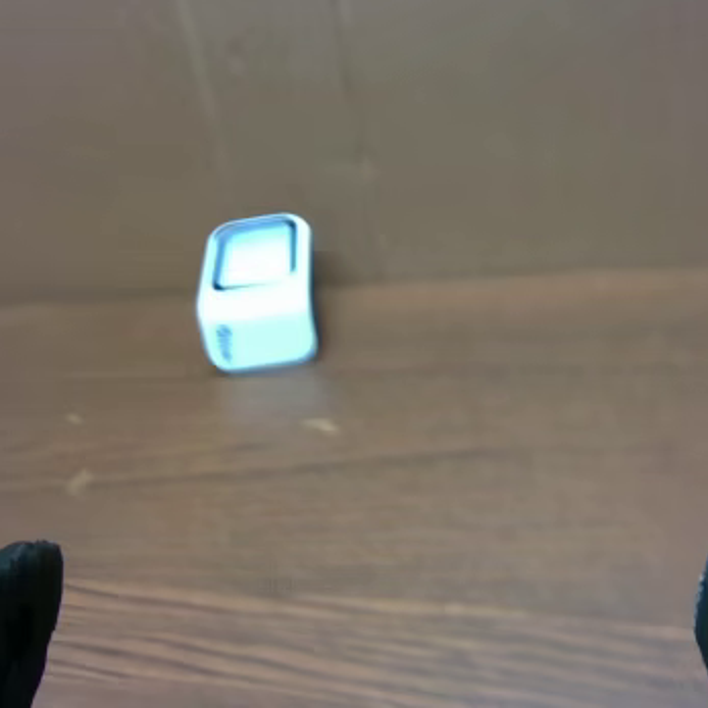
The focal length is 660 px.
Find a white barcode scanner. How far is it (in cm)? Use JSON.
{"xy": [254, 282], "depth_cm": 54.0}
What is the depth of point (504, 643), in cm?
29.4
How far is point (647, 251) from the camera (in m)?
0.590
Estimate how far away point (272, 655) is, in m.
0.306
